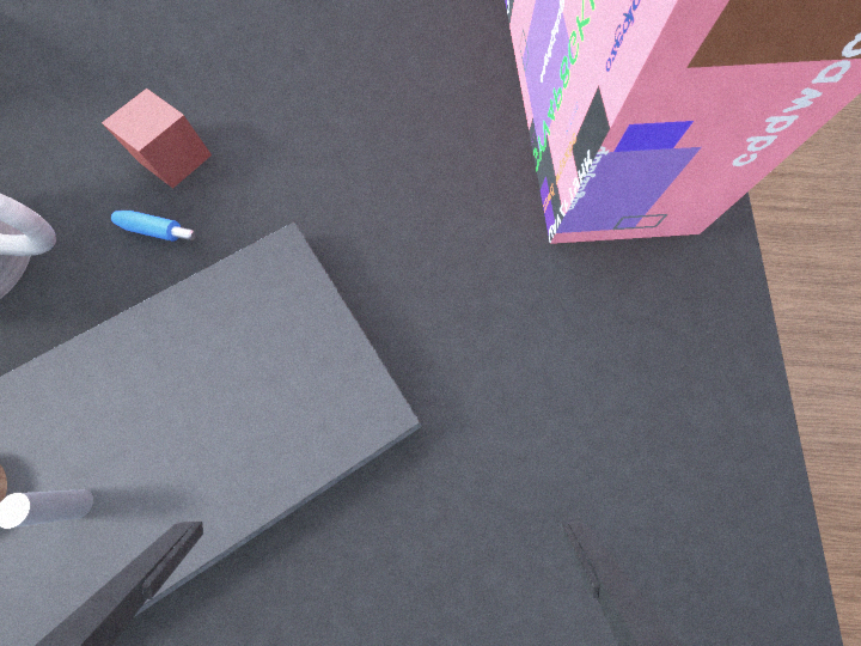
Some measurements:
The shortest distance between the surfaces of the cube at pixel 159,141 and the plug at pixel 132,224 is 2.2 cm.
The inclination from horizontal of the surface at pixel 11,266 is 79 degrees.
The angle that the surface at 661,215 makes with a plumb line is 0 degrees.
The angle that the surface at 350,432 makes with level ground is 0 degrees.
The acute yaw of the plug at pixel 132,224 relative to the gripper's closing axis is 14 degrees.
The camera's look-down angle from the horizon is 71 degrees.
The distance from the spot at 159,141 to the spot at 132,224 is 4.4 cm.
